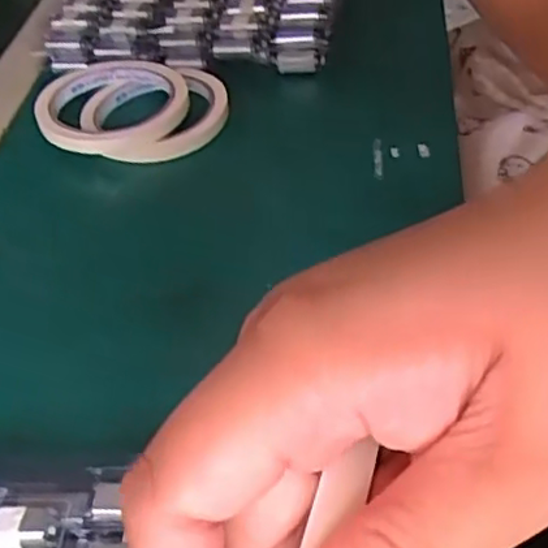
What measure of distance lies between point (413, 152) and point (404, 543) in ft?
1.172

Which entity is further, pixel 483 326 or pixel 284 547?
pixel 284 547

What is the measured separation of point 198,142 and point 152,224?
68 millimetres

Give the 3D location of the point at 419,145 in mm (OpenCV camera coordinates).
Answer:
(89, -79, 469)

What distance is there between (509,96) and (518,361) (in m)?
0.584

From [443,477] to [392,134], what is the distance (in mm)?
367

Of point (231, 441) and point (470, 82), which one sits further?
point (470, 82)

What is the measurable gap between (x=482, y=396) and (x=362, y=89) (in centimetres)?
41.9

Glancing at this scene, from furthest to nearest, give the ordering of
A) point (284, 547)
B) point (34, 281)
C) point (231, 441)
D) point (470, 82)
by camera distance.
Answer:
point (470, 82) > point (34, 281) > point (284, 547) > point (231, 441)

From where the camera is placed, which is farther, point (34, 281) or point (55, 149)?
point (55, 149)

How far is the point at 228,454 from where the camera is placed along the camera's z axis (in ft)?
0.436

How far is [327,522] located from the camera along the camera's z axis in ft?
0.494

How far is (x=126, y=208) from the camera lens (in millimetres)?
468

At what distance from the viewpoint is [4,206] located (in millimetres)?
474

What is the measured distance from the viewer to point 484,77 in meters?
0.689

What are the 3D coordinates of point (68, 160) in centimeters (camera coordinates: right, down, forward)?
(-12.7, -7.0, 48.5)

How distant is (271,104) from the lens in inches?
20.49

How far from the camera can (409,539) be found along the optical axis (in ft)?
0.450

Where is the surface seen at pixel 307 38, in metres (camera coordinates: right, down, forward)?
(0.024, -0.165, 0.538)

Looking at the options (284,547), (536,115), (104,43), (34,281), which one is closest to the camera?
(284,547)

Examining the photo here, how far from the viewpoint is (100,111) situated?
1.789 ft

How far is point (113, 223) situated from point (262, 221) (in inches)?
3.45

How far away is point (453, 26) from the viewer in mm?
842
